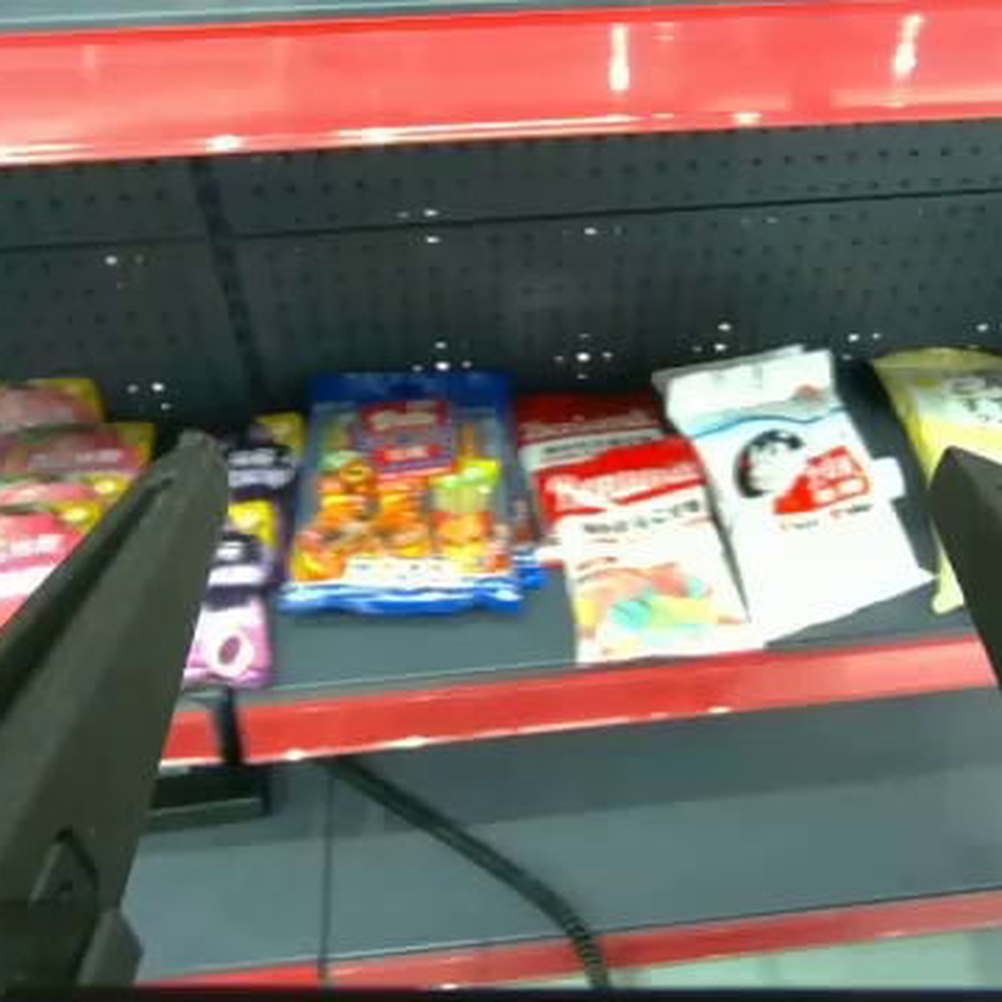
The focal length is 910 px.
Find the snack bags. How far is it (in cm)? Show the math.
Position in the image: (407, 488)
Opposite edges: (301, 492), (521, 492)
Apparent size = 521 − 301 = 220 px
True size ≈ 16.2 cm
Distance = focal length × true size / apparent size = 910 × 16.2 / 220 = 67.0 cm
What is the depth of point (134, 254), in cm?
66.9
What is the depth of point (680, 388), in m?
0.690
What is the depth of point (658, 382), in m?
0.746
